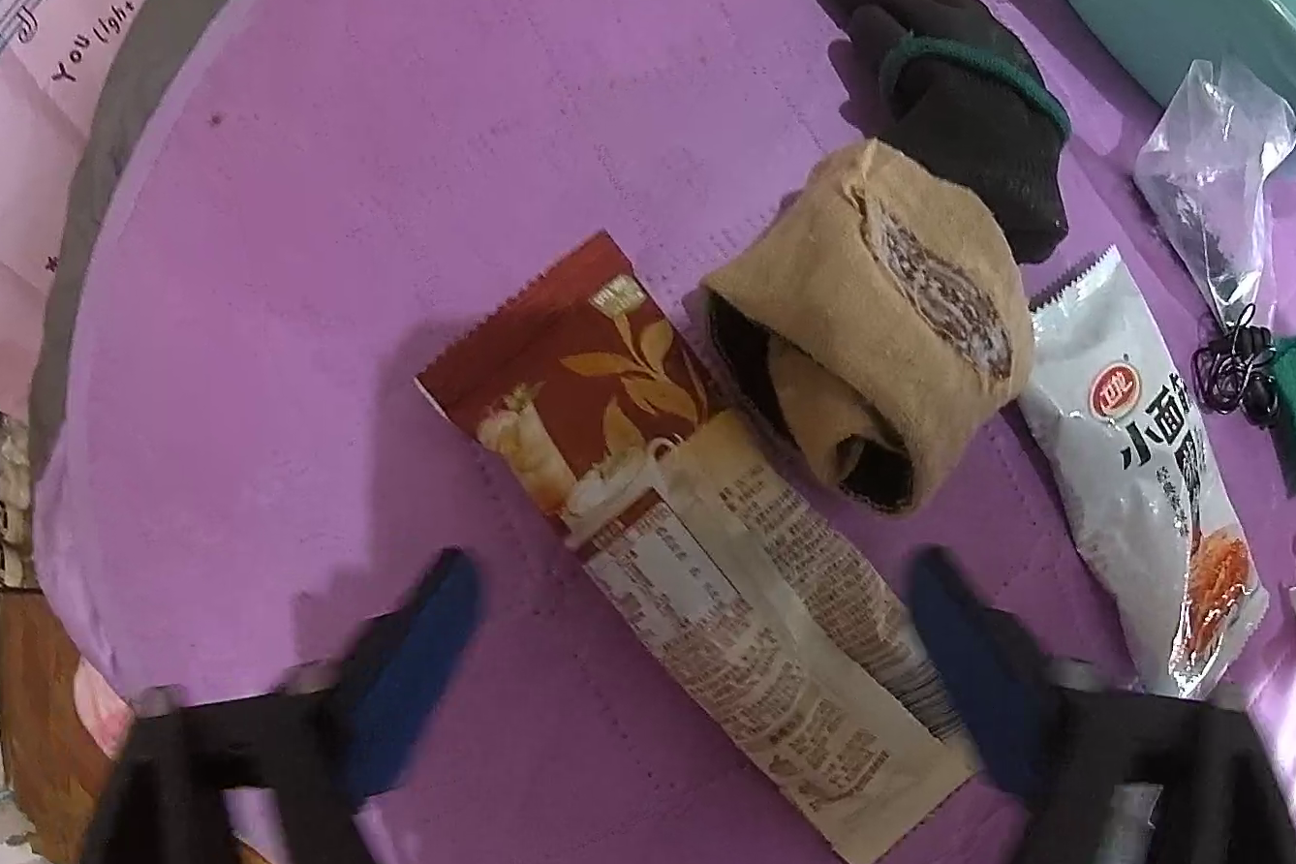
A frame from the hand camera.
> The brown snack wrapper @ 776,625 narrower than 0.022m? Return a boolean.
false
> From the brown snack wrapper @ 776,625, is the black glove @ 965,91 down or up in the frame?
up
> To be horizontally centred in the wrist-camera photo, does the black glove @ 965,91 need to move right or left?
left
